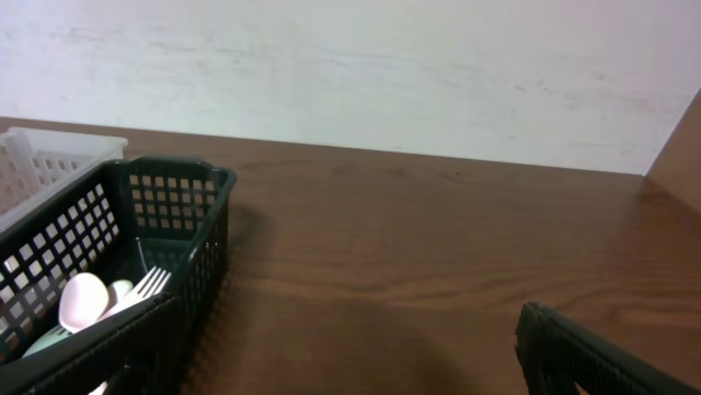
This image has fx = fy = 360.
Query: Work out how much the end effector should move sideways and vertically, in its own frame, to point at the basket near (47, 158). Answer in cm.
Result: left 30.7cm, down 4.3cm
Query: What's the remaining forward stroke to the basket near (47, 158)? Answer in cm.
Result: 26.8cm
